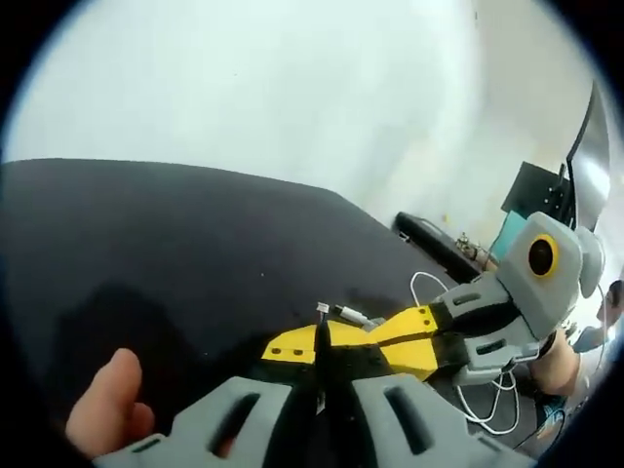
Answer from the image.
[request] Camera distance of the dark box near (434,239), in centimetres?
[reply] Around 100.4 cm
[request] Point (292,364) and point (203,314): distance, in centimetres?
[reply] Around 6.5 cm
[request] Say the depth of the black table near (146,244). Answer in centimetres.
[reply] Around 11.5 cm
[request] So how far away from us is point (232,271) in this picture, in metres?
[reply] Around 0.144 m
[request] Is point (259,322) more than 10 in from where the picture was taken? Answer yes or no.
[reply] No
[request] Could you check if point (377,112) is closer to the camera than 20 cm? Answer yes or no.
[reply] No
